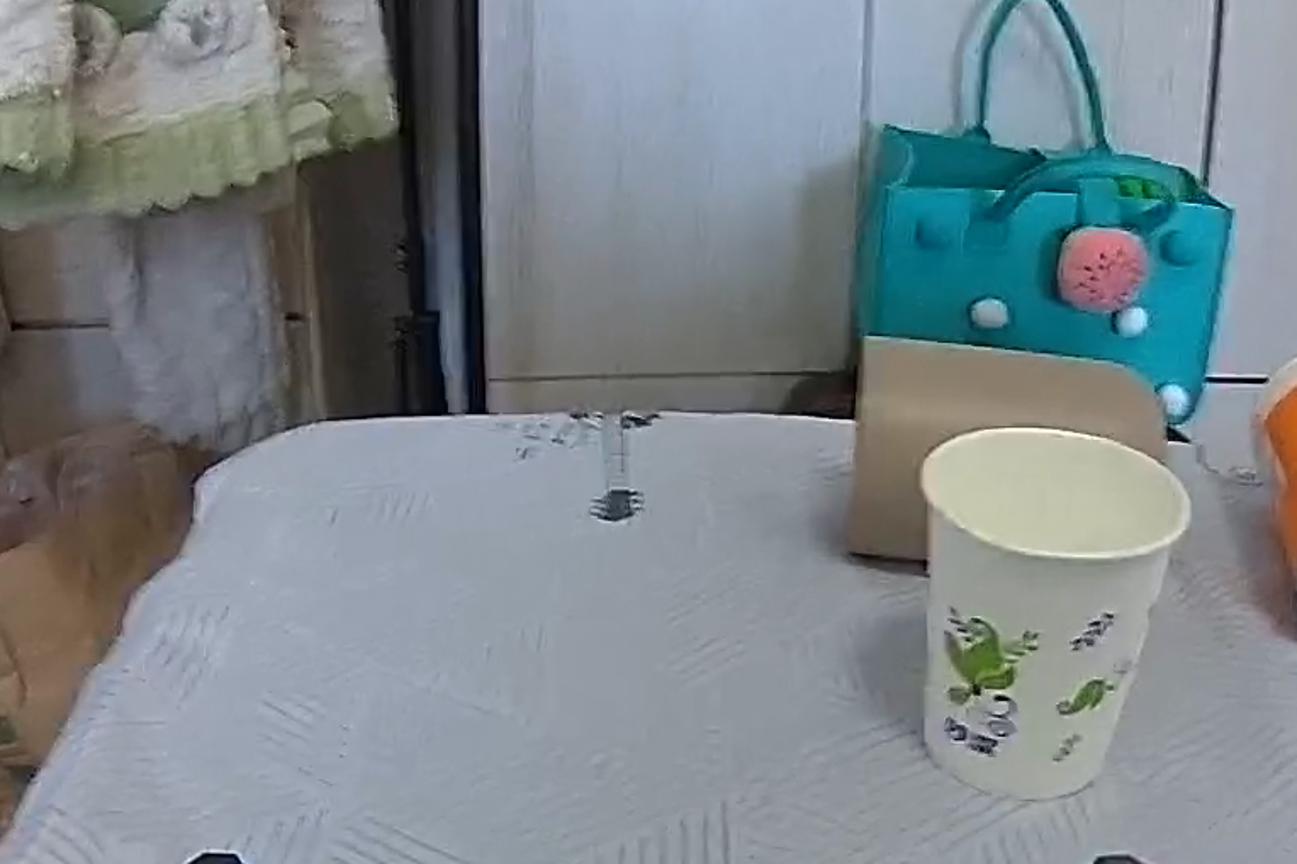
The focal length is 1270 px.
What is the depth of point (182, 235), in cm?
98.0
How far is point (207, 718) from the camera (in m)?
0.335
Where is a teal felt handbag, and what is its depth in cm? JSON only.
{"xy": [1077, 255], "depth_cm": 89.5}
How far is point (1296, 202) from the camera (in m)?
1.117
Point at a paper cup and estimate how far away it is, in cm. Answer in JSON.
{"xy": [1058, 569], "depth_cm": 27.4}
